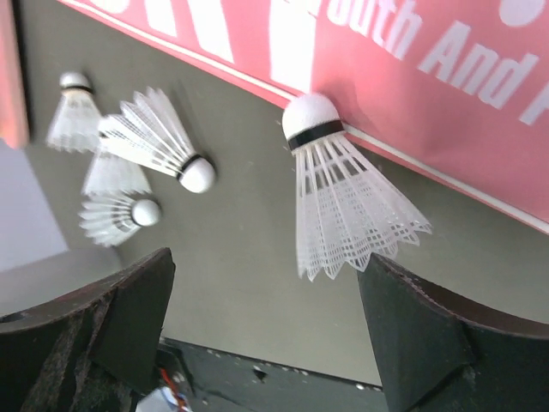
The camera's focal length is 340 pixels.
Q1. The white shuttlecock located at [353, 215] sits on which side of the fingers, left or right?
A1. right

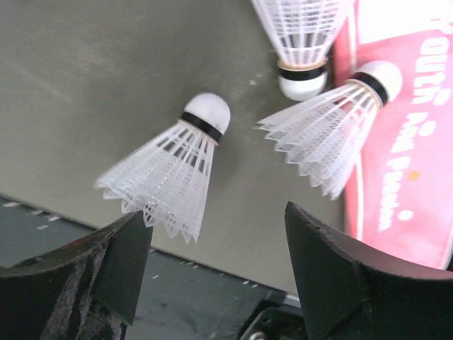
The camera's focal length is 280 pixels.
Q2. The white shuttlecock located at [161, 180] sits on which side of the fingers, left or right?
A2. left

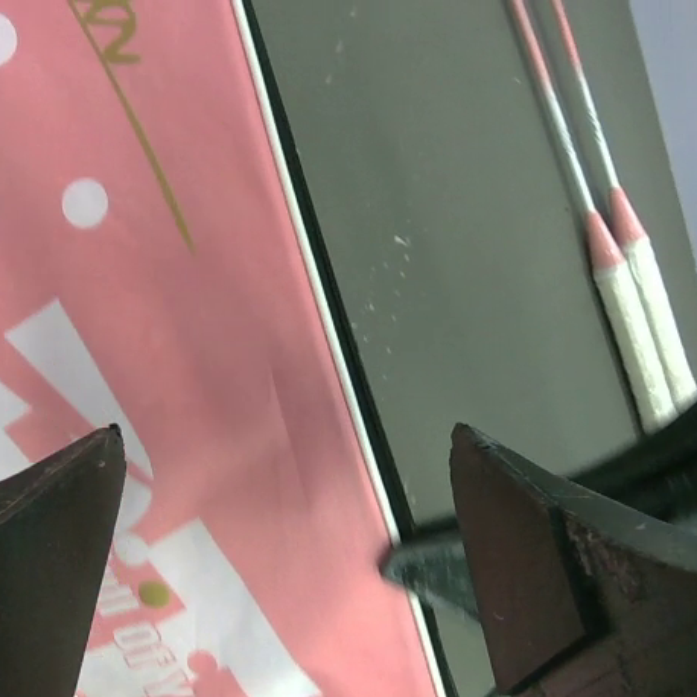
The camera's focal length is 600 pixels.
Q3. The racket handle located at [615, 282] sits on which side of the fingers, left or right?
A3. right

